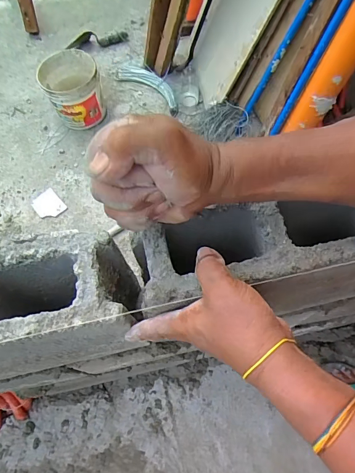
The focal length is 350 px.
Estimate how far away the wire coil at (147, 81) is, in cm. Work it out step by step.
Endpoints: (117, 68), (177, 107)
Actual size ~ 27.8 cm
Size in pixels = sqrt((177 - 117)**2 + (107 - 68)**2) = 72 px
Distance = focal length * actual size / size in pixels = 350 * 27.8 / 72 = 135.1 cm
